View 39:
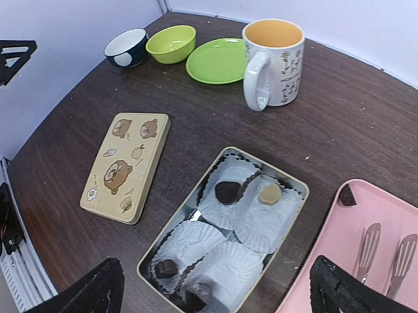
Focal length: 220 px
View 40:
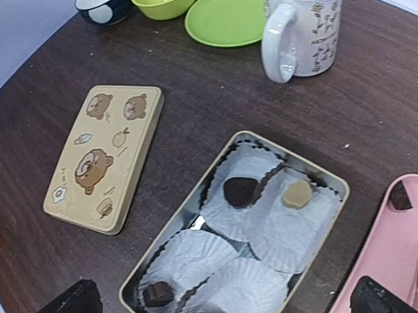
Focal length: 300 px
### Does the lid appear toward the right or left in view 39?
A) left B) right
A) left

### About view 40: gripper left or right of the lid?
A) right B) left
A) right

